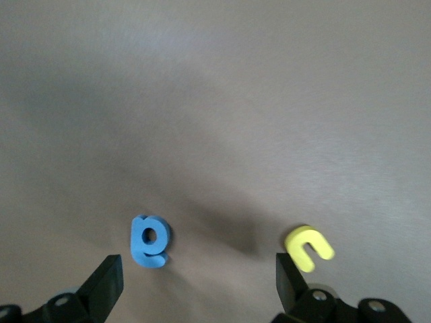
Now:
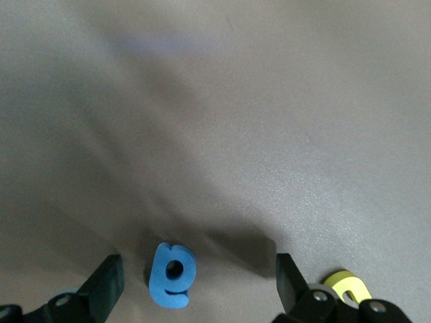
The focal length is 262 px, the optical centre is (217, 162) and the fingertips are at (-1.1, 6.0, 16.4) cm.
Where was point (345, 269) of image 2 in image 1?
[305, 224]
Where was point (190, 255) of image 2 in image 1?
[161, 223]
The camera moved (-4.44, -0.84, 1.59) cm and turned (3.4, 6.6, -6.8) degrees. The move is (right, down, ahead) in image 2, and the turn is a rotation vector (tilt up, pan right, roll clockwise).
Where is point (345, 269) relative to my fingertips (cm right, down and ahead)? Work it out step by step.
In image 1: (305, 224)
Lens distortion: small
With the camera's turn undone = (305, 224) rotated by (-3.4, -6.6, 6.8) degrees = (265, 247)
Shift in x = 265 - 345 = -80 px
Pixels from centre = 265 - 217 = 48 px
Depth = (focal length * move right - pixels from centre * move ahead) / shift = (262 * (-4.44) - 48 * 1.59) / (-80) = (-1163.28 - 76.32) / (-80) = -1239.6 / (-80) = 15.5 cm
Right of the camera = (x - centre x) * depth / focal length = (345 - 217) * 15.5 / 262 = 7.6 cm
Down from the camera = (y - centre y) * depth / focal length = (269 - 162) * 15.5 / 262 = 6.3 cm
From the fingertips = (right, down, depth) - fingertips = (7.6, 6.3, 15.5) - (-1.1, 6.0, 16.4) = (8.7, 0.3, -0.9) cm
Between the fingers? no
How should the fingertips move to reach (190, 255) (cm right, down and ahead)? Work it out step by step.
In image 1: (161, 223)
Lens distortion: small
With the camera's turn undone = (161, 223) rotated by (-3.4, -6.6, 6.8) degrees = (119, 233)
Shift in x = 119 - 190 = -71 px
Pixels from centre = 119 - 217 = -98 px
Depth = (focal length * move right - pixels from centre * move ahead) / shift = (262 * (-4.44) - (-98) * 1.59) / (-71) = (-1163.28 - (-155.82)) / (-71) = -1007.46 / (-71) = 14.2 cm
Right of the camera = (x - centre x) * depth / focal length = (190 - 217) * 14.2 / 262 = -1.5 cm
Down from the camera = (y - centre y) * depth / focal length = (255 - 162) * 14.2 / 262 = 5.0 cm
From the fingertips = (right, down, depth) - fingertips = (-1.5, 5.0, 14.2) - (-1.1, 6.0, 16.4) = (-0.4, -1.0, -2.2) cm
Between the fingers? maybe
